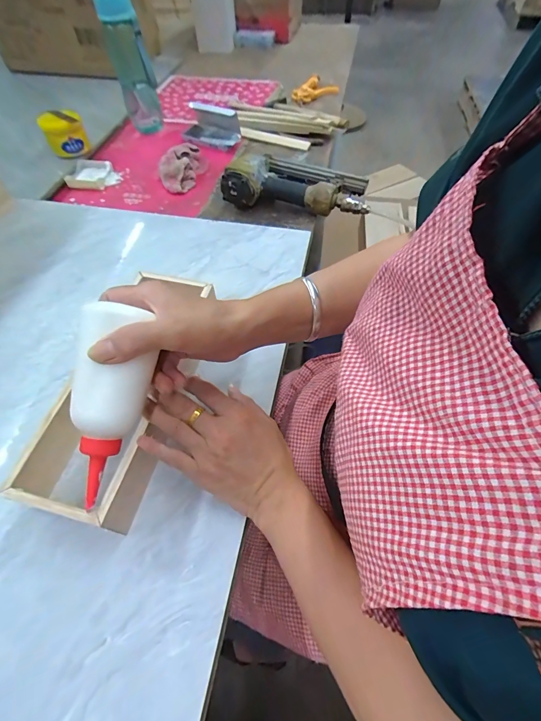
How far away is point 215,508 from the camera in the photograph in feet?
1.068

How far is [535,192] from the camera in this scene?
0.482 feet

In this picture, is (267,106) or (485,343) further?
(267,106)

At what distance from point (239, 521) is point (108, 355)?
19.6 centimetres

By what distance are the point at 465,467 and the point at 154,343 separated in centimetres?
20.4

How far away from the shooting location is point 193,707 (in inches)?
9.87

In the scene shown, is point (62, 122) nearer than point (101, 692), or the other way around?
point (101, 692)

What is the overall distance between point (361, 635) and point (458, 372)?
181 mm

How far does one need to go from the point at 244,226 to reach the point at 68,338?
32.5 centimetres

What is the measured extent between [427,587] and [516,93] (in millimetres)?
249

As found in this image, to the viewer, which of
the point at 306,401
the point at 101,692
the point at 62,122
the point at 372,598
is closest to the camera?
the point at 372,598

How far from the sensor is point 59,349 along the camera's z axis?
43.2 cm

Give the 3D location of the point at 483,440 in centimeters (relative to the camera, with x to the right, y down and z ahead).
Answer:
(8.4, 3.1, 13.2)

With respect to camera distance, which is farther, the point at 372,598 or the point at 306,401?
the point at 306,401

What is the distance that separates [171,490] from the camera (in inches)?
13.29

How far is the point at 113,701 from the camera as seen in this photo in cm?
25.6

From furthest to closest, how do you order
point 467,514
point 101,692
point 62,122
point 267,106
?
point 267,106 → point 62,122 → point 101,692 → point 467,514

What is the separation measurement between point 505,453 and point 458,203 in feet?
0.391

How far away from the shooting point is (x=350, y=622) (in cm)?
22.2

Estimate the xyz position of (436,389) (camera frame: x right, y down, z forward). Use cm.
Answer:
(7.8, 1.4, 15.9)

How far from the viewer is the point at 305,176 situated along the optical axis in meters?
0.636

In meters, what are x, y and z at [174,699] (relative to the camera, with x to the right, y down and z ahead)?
(-0.072, 0.256, 0.254)

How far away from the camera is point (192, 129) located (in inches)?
31.32
